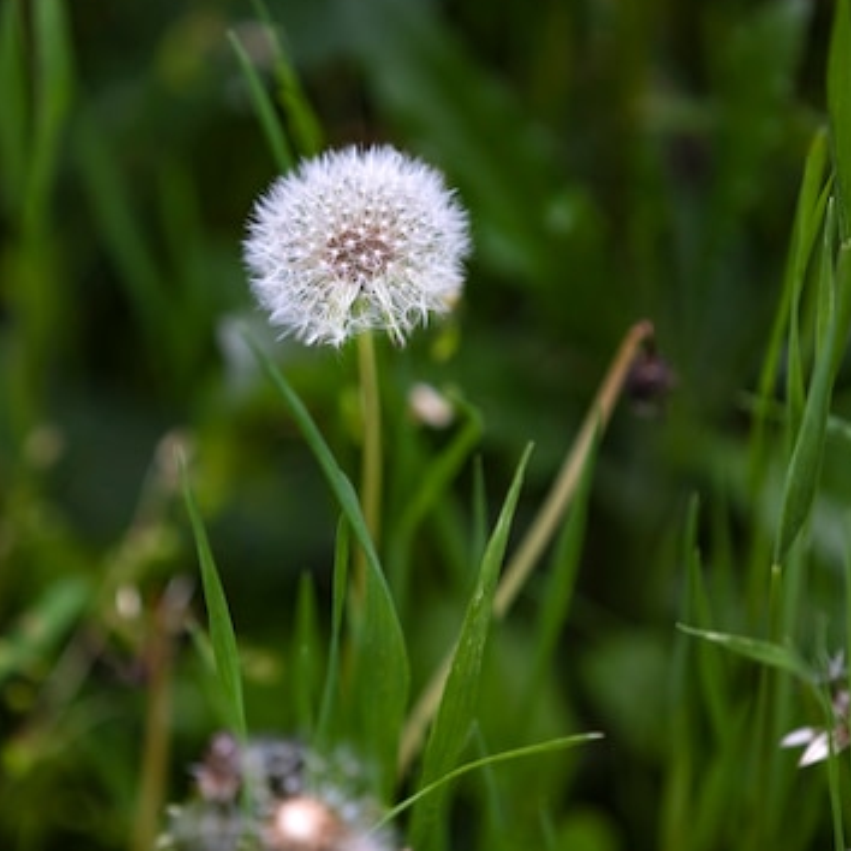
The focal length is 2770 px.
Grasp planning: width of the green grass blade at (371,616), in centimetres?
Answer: 0.8 centimetres.
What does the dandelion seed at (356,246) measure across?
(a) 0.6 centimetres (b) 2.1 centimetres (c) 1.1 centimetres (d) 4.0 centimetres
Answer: (d) 4.0 centimetres
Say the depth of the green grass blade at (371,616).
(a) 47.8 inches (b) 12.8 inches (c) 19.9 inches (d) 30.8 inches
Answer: (c) 19.9 inches
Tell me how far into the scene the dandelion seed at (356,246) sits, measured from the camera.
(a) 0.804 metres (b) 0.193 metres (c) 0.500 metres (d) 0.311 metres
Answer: (c) 0.500 metres
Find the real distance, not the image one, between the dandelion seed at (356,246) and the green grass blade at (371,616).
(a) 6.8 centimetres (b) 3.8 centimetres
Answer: (a) 6.8 centimetres
